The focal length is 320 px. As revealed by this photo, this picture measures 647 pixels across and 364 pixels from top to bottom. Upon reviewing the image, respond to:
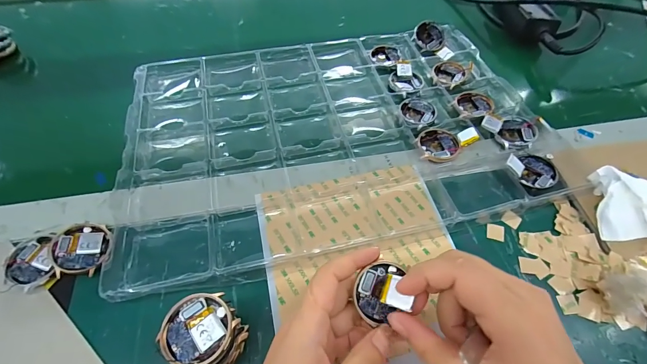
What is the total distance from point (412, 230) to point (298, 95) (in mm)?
223

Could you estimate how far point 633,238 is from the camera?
286 mm

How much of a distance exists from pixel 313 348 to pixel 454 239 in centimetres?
17.6

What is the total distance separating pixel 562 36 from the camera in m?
0.54

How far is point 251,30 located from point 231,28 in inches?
1.21

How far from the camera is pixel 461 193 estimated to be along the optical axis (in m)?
0.32

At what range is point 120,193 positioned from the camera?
0.31 m

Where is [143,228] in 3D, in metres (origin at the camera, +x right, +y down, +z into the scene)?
(-0.161, 0.041, 0.288)

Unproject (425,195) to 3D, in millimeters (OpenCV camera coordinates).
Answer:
(101, 13, 321)

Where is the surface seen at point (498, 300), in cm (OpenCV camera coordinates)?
(9.1, 6.1, 16.6)

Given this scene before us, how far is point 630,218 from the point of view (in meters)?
0.29

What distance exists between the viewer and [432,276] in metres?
0.18

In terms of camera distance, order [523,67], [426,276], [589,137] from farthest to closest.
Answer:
[523,67] > [589,137] > [426,276]

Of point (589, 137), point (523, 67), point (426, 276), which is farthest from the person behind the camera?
point (523, 67)

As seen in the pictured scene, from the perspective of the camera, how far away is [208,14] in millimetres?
513

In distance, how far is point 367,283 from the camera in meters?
0.23

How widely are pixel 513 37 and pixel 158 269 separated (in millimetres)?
555

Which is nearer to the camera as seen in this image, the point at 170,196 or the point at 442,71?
the point at 170,196

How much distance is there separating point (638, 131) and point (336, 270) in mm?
413

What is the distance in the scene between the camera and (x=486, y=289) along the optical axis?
0.17 metres

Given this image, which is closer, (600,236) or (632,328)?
(632,328)

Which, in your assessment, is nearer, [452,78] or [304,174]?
[304,174]

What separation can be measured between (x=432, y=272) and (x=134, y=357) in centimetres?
22.7
